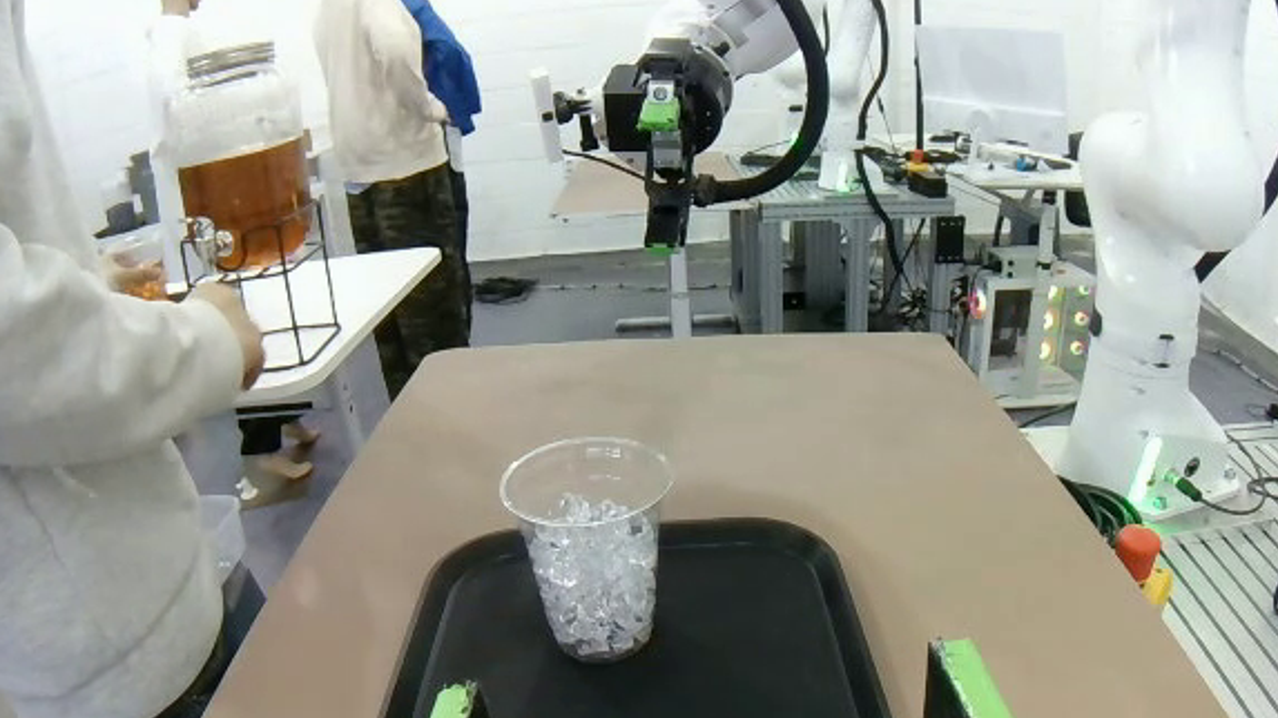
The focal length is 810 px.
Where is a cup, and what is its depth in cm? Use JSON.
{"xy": [589, 549], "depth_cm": 39.8}
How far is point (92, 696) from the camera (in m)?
0.45
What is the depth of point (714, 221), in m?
3.69
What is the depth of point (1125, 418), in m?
0.73
